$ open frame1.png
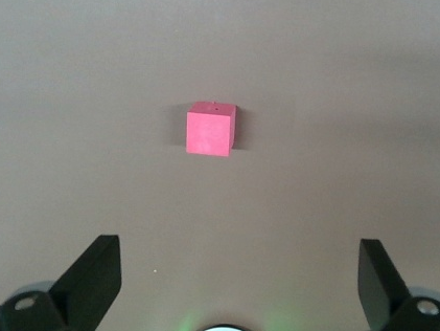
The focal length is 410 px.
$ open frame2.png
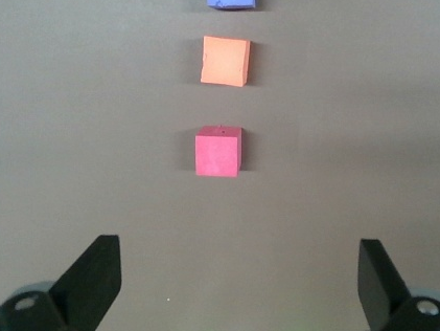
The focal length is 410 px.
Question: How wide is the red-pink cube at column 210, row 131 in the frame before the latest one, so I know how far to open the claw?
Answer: 6.8cm

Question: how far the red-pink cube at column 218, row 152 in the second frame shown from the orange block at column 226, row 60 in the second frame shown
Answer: 13.2cm

